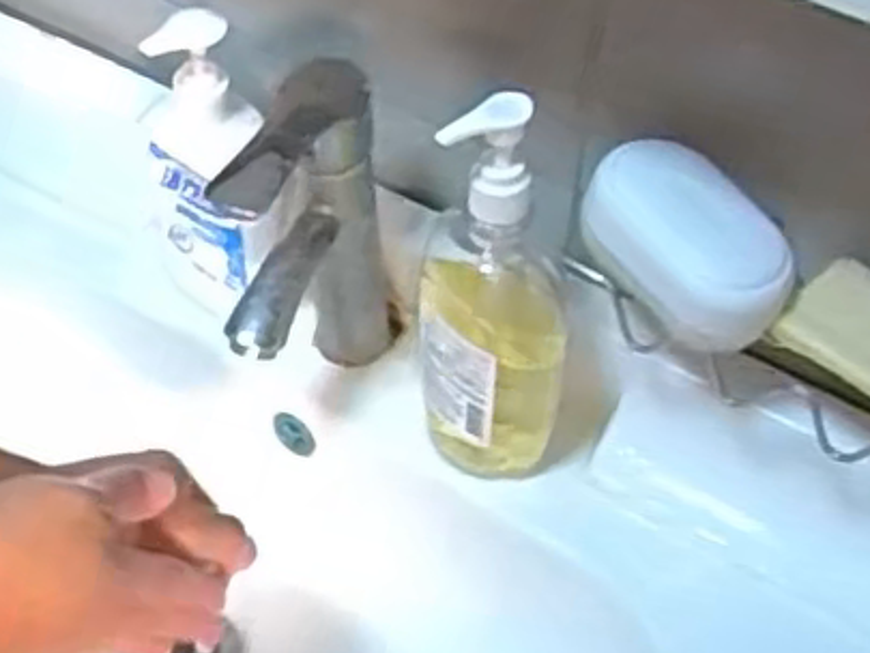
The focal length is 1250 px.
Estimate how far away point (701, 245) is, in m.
0.512
